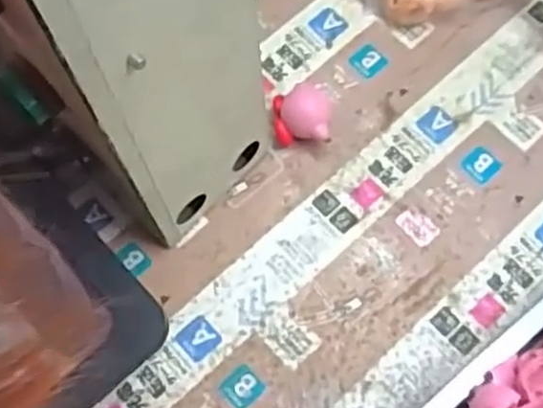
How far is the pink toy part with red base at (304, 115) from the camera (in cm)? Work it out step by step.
Opposite edges: (301, 83), (301, 141)
True span: about 3.4 cm
Apparent span = 141 - 83 = 58 px
Focal length: about 750 px
Depth = focal length * true span / apparent span = 750 * 3.4 / 58 = 44.0 cm
